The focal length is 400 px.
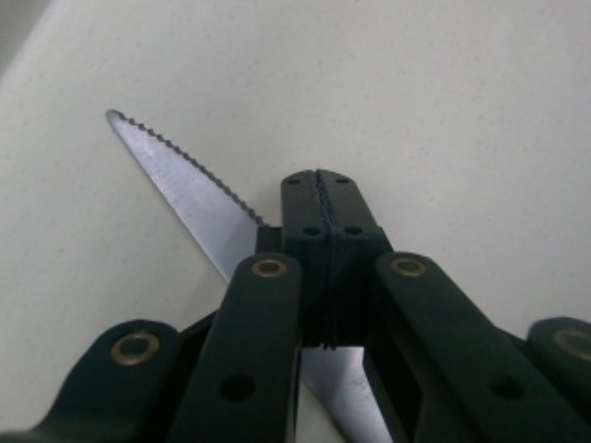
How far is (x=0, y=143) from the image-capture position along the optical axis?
0.109 meters

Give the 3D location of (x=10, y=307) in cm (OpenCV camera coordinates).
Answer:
(-7.6, 2.3, 10.5)

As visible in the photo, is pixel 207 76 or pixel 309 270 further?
pixel 207 76

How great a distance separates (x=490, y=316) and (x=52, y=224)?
123mm

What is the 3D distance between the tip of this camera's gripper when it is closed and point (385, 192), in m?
0.021

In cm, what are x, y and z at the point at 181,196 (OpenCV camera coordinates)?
(-3.1, -0.7, 11.0)

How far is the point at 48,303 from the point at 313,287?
7.6 cm

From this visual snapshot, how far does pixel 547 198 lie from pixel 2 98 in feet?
0.516

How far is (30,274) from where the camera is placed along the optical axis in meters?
0.106

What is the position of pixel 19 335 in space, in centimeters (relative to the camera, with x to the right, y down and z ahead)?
(-7.3, 3.0, 10.4)

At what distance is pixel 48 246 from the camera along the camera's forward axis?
107 millimetres

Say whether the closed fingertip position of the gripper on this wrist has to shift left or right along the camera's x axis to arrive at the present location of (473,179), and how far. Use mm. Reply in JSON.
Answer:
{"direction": "right", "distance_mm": 44}

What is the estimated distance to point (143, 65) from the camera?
0.114 meters

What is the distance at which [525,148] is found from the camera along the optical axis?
118 millimetres

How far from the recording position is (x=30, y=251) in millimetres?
107

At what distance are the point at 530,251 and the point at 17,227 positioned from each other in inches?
5.62

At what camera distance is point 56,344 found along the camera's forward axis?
4.12 inches

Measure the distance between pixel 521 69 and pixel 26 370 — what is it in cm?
16.3

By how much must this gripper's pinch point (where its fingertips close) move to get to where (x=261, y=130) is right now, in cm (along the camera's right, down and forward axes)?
(-1.7, -2.8, 0.2)

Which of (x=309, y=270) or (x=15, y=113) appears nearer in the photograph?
(x=309, y=270)

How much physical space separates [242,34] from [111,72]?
0.039m

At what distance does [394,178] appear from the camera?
0.376ft

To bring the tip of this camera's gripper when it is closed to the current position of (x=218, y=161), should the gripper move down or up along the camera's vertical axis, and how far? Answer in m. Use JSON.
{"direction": "up", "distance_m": 0.019}

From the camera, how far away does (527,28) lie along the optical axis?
0.121 metres
